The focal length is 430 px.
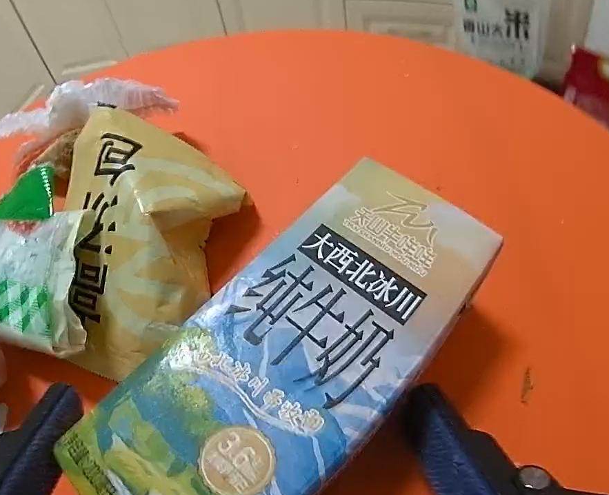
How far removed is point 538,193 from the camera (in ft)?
0.544

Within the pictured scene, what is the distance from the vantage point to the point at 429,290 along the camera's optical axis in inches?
3.92

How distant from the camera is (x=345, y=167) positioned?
182mm

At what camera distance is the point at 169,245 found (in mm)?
136

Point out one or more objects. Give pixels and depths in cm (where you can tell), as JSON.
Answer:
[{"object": "red box", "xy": [601, 89]}, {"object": "yellow wrapper", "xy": [138, 235], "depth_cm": 13.2}, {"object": "milk carton", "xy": [278, 376], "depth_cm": 8.8}, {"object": "rice bag", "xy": [503, 17], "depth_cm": 103.1}]

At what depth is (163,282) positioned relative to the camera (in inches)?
5.20

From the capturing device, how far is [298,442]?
81mm

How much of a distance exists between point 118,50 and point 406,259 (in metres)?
1.662

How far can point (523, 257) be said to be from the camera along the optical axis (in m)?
0.148

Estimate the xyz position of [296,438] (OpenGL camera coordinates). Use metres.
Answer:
(-0.001, -0.039, -0.081)

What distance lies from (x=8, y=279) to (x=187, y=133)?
4.56 inches

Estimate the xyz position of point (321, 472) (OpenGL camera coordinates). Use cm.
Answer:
(0.5, -4.5, -7.8)

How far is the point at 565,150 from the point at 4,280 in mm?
259

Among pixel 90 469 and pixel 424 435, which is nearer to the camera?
pixel 90 469

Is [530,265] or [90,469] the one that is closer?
[90,469]

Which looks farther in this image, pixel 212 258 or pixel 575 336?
pixel 212 258

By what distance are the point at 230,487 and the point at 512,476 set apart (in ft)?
0.191

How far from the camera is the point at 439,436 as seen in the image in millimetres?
91
